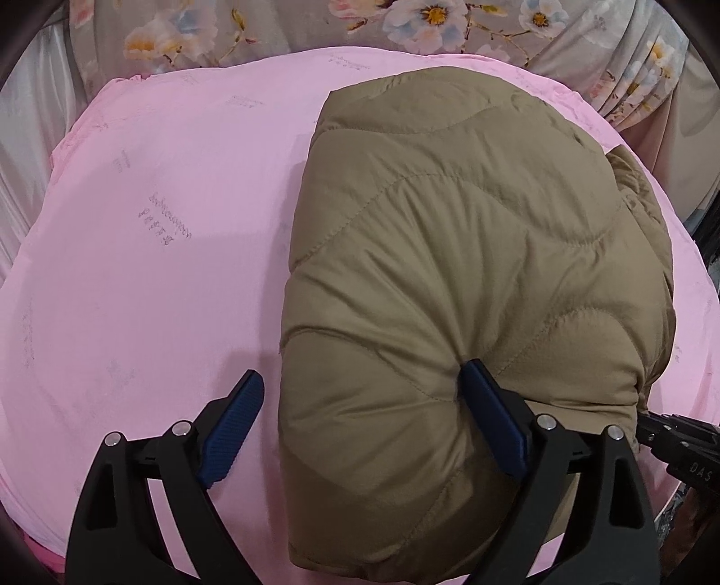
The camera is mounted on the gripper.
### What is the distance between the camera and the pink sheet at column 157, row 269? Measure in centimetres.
18

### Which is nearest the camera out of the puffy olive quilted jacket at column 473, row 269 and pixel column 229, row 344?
puffy olive quilted jacket at column 473, row 269

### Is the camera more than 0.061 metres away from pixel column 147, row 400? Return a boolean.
True

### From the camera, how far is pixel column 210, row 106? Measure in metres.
0.35

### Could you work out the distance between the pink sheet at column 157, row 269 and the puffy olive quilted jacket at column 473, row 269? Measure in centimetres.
23

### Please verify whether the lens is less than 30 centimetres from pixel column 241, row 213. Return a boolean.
True

